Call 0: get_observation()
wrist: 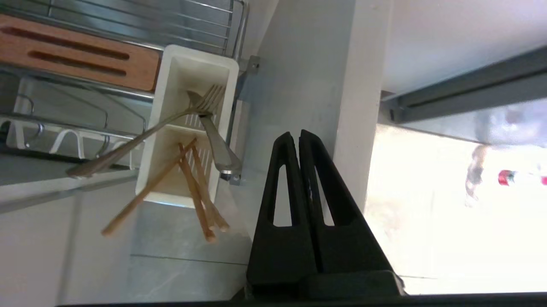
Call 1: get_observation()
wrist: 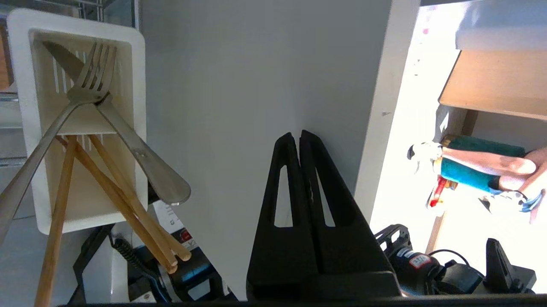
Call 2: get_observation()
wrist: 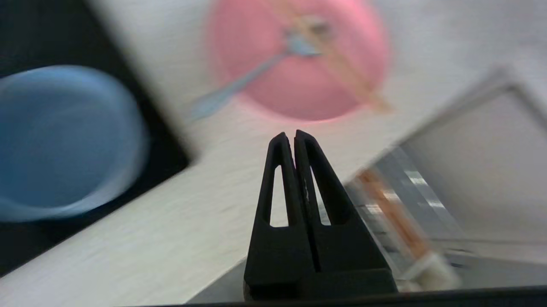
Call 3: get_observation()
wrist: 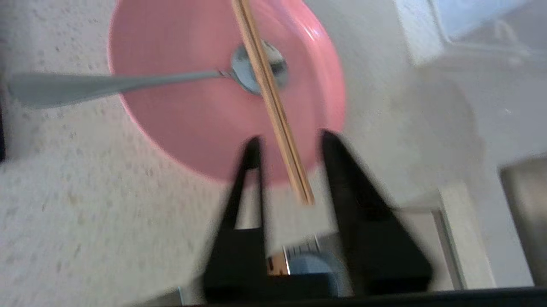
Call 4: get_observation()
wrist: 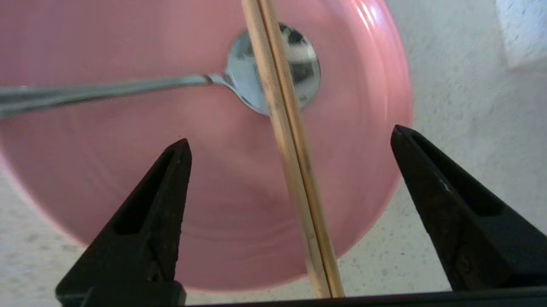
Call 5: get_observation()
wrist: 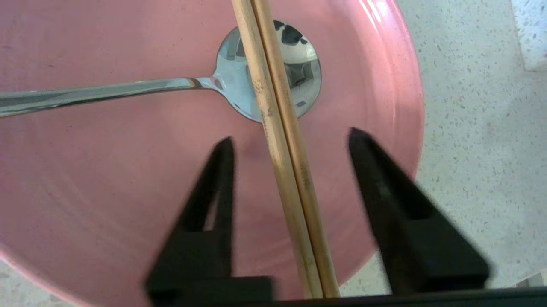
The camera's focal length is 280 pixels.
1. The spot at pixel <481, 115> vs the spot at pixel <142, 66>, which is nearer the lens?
spot at pixel <142, 66>
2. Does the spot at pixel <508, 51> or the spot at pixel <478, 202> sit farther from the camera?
spot at pixel <508, 51>
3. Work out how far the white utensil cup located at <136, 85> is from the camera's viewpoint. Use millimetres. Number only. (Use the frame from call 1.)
261
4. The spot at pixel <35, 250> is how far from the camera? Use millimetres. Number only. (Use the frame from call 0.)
320
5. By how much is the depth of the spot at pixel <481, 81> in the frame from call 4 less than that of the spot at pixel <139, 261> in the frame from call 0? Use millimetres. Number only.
578
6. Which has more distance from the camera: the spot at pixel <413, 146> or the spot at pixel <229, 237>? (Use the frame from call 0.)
spot at pixel <413, 146>
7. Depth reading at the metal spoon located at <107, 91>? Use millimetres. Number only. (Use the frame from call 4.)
129
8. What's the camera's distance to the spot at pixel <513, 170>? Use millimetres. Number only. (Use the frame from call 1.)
1047
